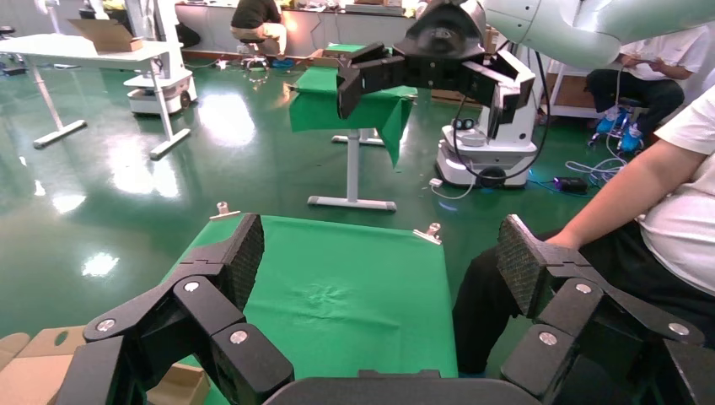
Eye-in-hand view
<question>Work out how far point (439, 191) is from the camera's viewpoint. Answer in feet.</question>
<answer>around 9 ft</answer>
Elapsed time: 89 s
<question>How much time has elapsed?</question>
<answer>89 s</answer>
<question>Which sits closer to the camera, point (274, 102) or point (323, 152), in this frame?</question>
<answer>point (323, 152)</answer>
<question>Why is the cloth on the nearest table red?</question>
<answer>The cloth on the nearest table is green, not red.</answer>
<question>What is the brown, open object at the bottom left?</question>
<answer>A cardboard box</answer>
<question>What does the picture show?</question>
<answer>A black robot gripper faces a table covered in green cloth, in a room with a shiny green floor, other robots and seated people.</answer>
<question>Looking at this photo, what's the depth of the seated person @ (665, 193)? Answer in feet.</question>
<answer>around 2 ft</answer>
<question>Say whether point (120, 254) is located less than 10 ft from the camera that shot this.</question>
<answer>yes</answer>
